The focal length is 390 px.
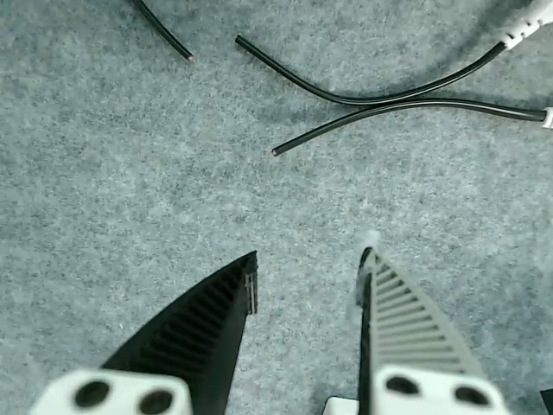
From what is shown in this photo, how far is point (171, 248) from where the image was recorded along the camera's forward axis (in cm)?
20.9

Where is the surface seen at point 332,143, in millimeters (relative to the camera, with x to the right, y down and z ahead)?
(27, -32, 189)

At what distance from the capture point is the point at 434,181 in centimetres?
19.6

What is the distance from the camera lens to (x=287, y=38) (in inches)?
6.82

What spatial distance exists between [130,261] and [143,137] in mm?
68

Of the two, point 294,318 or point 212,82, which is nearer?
point 212,82

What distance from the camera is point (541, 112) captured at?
0.595ft

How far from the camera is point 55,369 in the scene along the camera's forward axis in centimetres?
23.9

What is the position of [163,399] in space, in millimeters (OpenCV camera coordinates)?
(-21, 36, 73)

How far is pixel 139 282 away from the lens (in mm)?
216

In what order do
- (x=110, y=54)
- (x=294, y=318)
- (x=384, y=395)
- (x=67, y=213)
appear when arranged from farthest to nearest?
1. (x=294, y=318)
2. (x=67, y=213)
3. (x=110, y=54)
4. (x=384, y=395)

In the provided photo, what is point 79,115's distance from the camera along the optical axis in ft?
0.610

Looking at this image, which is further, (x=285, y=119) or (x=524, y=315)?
(x=524, y=315)

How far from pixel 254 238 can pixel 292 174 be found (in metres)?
0.040

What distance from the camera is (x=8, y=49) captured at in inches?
6.92

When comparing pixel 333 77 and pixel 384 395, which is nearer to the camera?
pixel 384 395

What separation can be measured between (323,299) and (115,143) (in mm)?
137

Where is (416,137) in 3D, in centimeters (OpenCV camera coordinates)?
(6.8, -3.4, 18.8)

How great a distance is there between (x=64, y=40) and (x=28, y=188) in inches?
2.98

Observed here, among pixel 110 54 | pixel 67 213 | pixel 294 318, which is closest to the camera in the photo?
pixel 110 54

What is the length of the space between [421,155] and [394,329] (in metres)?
0.123

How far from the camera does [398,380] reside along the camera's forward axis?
0.075 meters

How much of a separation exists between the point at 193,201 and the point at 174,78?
0.060 metres
